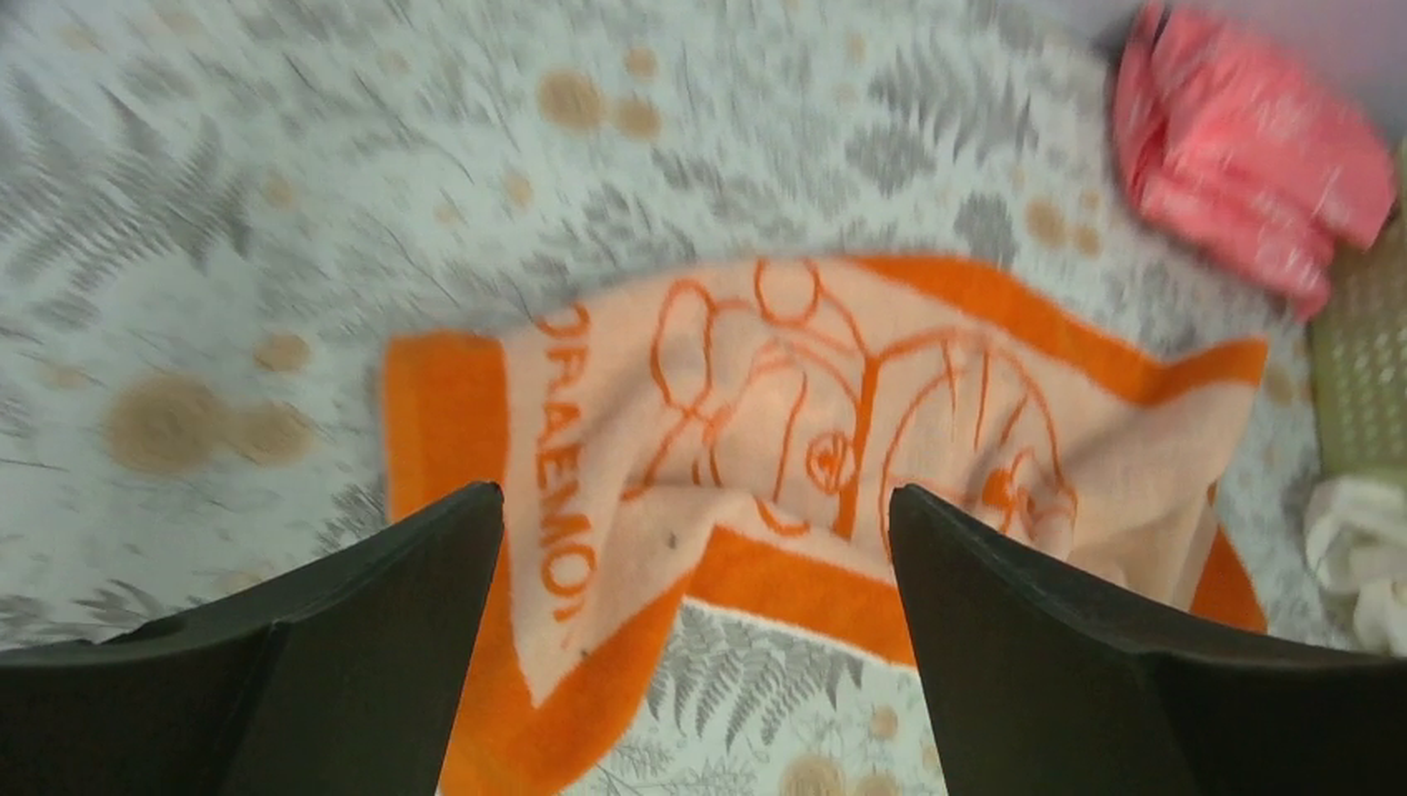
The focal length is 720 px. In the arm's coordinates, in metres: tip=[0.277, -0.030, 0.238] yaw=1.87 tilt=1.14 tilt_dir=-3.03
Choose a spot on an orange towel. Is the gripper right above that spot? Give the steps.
Orange towel: pixel (701, 422)
Going straight down, the gripper lands at: (545, 539)
Error right in the image ≈ 0.081 m
Error up in the image ≈ 0.064 m
Image right, in the arm's axes = (cos(yaw), sin(yaw)) = (cos(1.87), sin(1.87)) = (-0.295, 0.956)
Image up, in the arm's axes = (-sin(yaw), cos(yaw)) = (-0.956, -0.295)
Move = error right × image right + error up × image up = 0.081 × (-0.295, 0.956) + 0.064 × (-0.956, -0.295) = (-0.085, 0.059) m
New position = tip + move = (0.277, -0.030) + (-0.085, 0.059) = (0.192, 0.029) m
Length of the move = √((-0.085)² + 0.059²) = 0.103 m
Lined up (within 0.02 m)? 0.103 ≥ 0.02, so no
